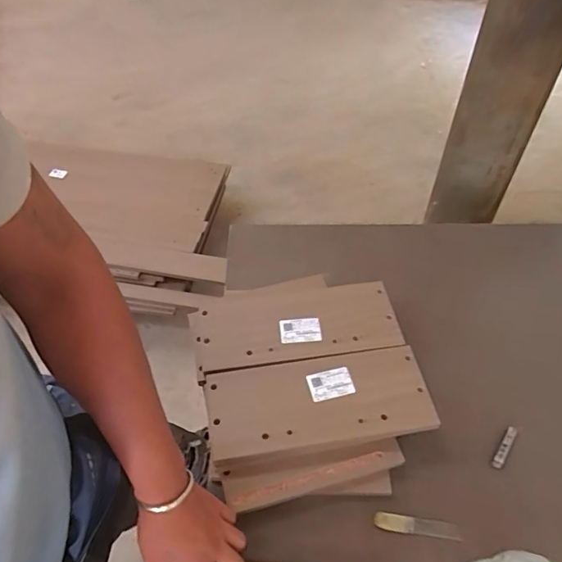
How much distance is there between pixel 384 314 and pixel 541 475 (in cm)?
29.3

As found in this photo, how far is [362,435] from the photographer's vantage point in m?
0.605

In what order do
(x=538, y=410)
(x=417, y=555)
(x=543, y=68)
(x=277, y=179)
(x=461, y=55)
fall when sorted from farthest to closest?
(x=461, y=55) > (x=277, y=179) > (x=543, y=68) > (x=538, y=410) > (x=417, y=555)

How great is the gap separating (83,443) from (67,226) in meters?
0.264

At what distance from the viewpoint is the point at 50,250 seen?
35.6cm

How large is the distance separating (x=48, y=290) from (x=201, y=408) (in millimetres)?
1054

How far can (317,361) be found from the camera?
663mm

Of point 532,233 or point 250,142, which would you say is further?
point 250,142

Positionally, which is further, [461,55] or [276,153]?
[461,55]

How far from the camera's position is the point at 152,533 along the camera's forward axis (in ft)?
1.524

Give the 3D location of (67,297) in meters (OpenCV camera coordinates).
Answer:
(-0.177, 0.014, 0.378)

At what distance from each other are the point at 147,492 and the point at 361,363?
1.085 ft

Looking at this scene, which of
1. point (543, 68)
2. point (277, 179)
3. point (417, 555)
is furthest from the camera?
point (277, 179)

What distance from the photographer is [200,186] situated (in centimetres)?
154.3

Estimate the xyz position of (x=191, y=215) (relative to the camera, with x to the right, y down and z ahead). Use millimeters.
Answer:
(-287, -209, 1465)

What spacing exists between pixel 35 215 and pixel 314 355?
0.430 metres

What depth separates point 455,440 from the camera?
67.4 cm

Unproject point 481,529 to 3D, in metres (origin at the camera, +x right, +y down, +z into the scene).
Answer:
(0.254, 0.315, 0.596)

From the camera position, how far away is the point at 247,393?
0.632 m

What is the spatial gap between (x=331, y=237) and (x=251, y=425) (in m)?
0.430

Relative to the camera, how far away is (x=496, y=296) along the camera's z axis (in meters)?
0.813

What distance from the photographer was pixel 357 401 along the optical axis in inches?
24.64

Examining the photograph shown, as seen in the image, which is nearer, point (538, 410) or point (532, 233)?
point (538, 410)
